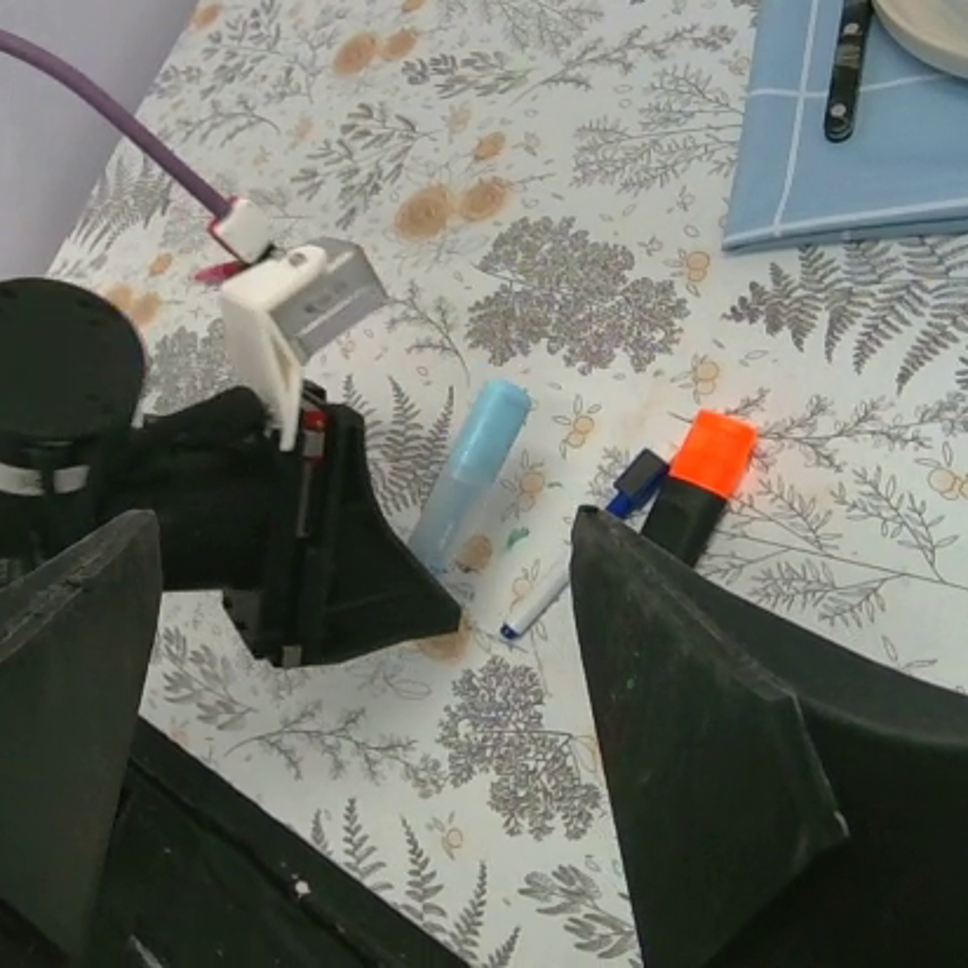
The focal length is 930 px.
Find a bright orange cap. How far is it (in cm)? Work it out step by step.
Position in the image: (715, 452)
Edges: (700, 488), (730, 417)
Size in the image = √((730 - 700)² + (488 - 417)²) = 77 px
Actual size ≈ 3.3 cm
Distance from the camera = focal length · actual size / size in the image = 930 · 3.3 / 77 = 39.9 cm
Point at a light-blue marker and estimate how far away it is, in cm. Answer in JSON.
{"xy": [501, 409], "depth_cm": 43.2}
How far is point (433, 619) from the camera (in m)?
0.391
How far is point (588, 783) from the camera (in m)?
0.370
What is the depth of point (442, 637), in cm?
43.3
